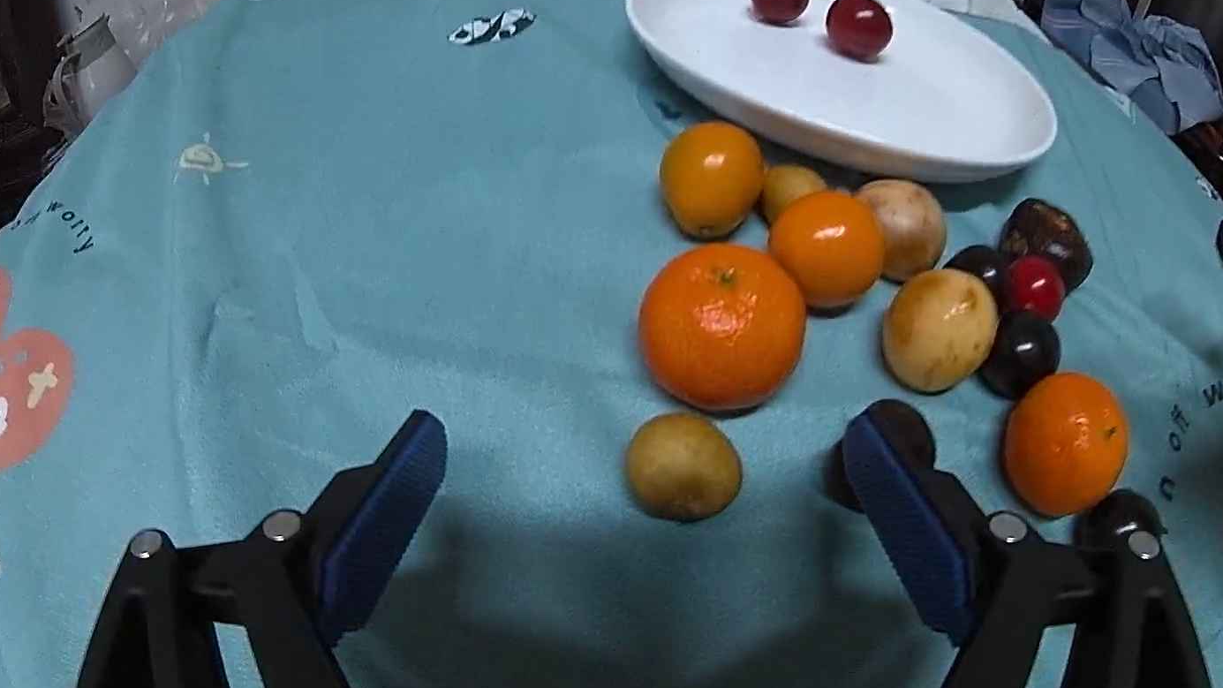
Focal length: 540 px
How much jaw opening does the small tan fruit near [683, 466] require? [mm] Close to 27 millimetres.
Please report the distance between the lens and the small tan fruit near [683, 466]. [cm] It's roughly 11.6 centimetres from the lens.
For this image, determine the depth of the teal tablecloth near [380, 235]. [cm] Somewhere near 18.4 centimetres.
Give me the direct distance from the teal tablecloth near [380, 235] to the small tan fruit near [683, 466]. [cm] Somewhere around 13.8 centimetres.
